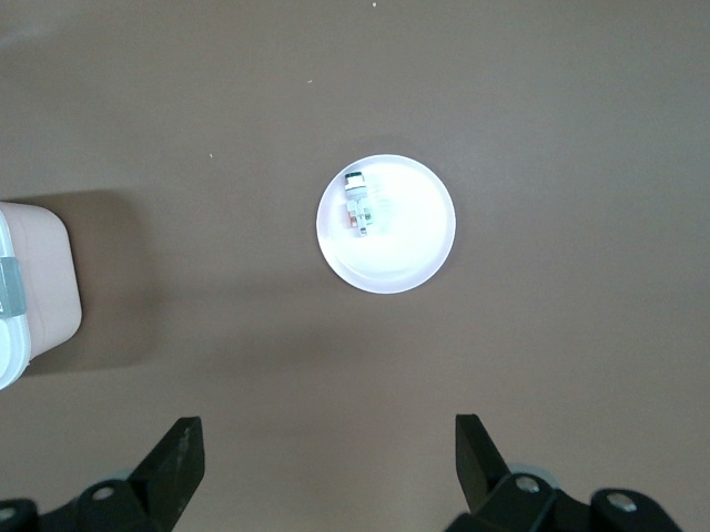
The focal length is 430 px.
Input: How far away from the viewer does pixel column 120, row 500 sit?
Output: 101 mm.
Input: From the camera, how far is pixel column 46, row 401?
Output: 638 mm.
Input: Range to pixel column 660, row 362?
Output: 587 mm.
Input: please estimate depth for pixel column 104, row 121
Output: 589 mm.
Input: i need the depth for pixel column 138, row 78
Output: 580 mm.
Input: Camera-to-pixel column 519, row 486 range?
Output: 103 mm.
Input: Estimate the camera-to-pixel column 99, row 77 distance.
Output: 583 mm.
